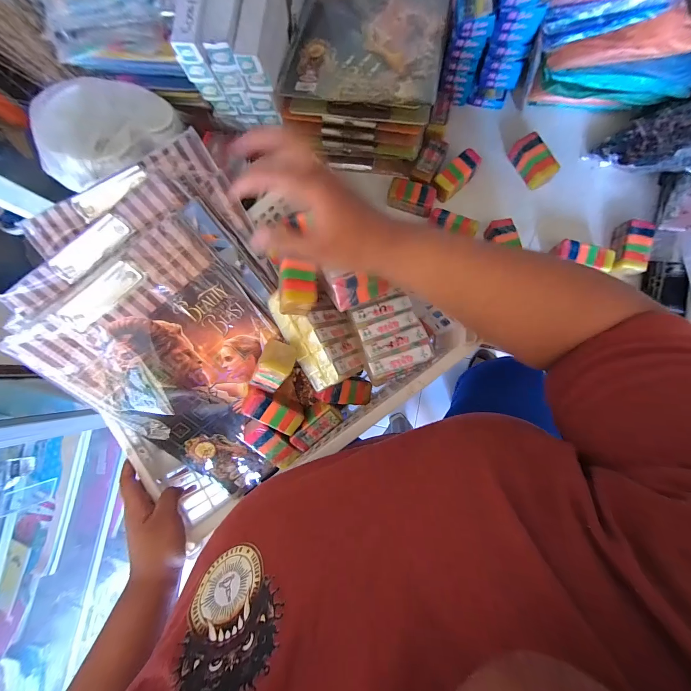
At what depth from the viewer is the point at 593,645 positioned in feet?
0.383

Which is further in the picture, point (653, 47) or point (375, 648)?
point (653, 47)

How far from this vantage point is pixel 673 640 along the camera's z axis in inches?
4.20

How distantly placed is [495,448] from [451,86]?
611 mm

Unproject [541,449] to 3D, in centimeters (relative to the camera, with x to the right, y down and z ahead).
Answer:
(12.8, 6.8, 19.2)

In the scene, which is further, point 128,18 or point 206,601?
point 128,18

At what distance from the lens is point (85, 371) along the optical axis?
13.59 inches

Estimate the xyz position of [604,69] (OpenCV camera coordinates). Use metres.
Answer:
(0.396, -0.421, 0.449)

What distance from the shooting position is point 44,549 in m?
0.790

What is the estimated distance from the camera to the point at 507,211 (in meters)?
0.523

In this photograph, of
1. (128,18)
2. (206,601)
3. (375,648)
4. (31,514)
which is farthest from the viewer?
(31,514)

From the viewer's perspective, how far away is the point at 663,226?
44.0 centimetres

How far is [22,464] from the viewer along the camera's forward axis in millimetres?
566

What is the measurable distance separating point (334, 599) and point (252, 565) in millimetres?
62

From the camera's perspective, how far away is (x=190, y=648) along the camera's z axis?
0.172m

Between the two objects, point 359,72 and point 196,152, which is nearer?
point 196,152

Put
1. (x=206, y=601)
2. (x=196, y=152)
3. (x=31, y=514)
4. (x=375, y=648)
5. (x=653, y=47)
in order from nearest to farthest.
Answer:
(x=375, y=648)
(x=206, y=601)
(x=196, y=152)
(x=653, y=47)
(x=31, y=514)

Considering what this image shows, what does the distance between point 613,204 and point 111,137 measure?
0.836 metres

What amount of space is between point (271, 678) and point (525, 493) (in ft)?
0.546

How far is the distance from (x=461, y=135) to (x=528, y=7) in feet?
0.533

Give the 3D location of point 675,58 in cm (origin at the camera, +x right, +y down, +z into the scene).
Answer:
(48.3, -42.0, 43.1)

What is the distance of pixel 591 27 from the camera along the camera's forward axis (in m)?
0.422

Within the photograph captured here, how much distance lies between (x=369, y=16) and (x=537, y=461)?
0.707 meters
